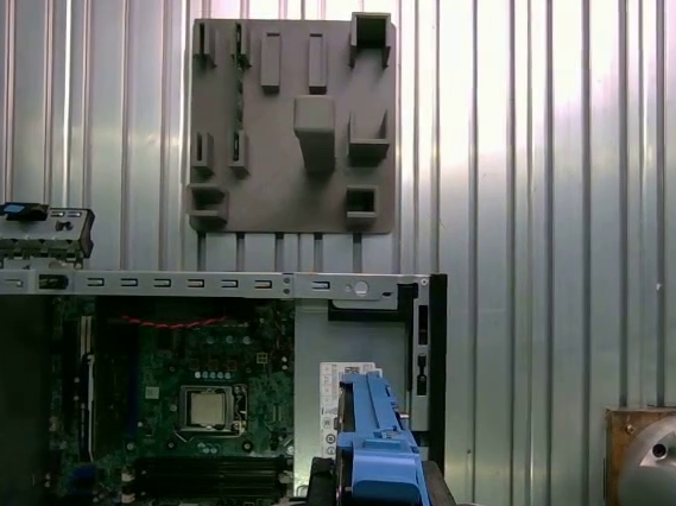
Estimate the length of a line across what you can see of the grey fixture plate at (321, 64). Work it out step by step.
Real span ~ 21.4 cm
Opposite edges: (290, 232), (292, 21)
Apparent span = sqrt((292 - 290)**2 + (232 - 21)**2) = 211 px
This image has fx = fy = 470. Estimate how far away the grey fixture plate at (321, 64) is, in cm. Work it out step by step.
Depth = focal length * real span / apparent span = 470 * 21.4 / 211 = 47.7 cm
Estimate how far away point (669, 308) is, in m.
0.489
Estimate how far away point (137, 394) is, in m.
0.456
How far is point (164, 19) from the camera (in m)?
0.480
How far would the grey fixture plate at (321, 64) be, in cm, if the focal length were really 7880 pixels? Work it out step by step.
Depth = focal length * real span / apparent span = 7880 * 21.4 / 211 = 799.2 cm
